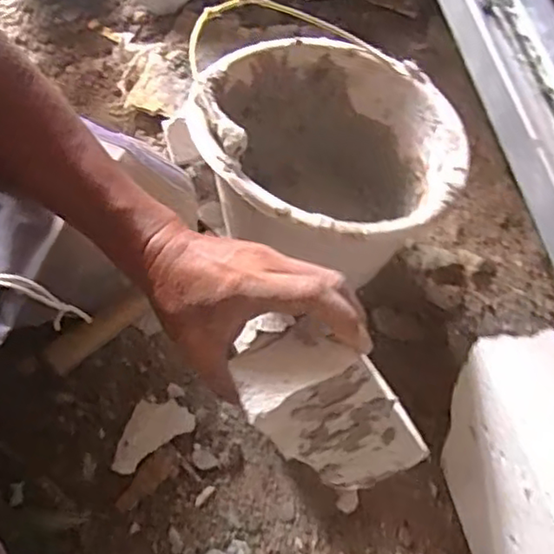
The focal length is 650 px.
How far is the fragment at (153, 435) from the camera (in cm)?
67.9
